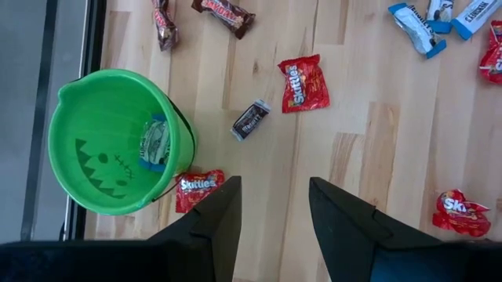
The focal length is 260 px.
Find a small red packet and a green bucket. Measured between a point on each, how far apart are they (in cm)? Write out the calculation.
Small red packet: at (306, 97), depth ≈ 37.1 cm
Green bucket: at (110, 102), depth ≈ 34.2 cm
Difference in the image plane ≈ 27.0 cm
Depth difference = 37.1 − 34.2 = 2.9 cm
Total distance = √(difference in the image plane² + depth difference²) = √(27.0² + 2.9²) = 27.2 cm
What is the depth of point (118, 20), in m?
0.433
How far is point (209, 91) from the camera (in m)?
0.406
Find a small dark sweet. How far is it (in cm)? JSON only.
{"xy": [232, 15], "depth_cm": 37.6}
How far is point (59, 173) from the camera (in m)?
0.300
